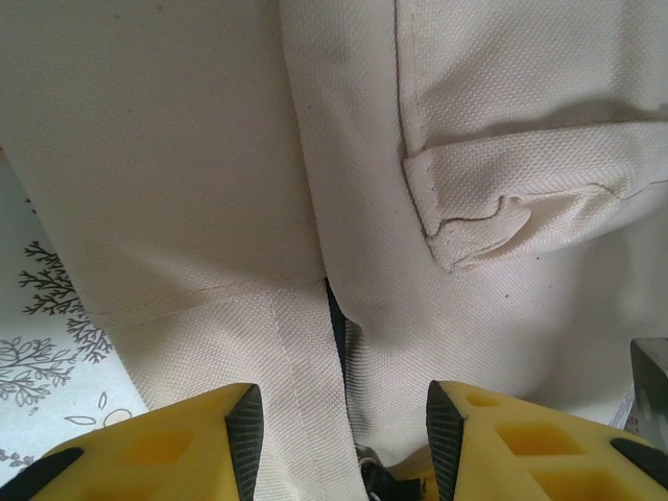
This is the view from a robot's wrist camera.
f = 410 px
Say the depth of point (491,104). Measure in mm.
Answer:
90 mm.
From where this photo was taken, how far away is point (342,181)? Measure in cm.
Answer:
8.8 cm.
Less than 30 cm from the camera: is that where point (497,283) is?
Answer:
Yes.
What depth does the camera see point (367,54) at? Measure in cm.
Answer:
7.9 cm.
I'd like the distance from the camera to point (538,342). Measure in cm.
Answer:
14.8 cm.
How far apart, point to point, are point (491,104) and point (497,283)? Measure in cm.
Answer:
5.9 cm.
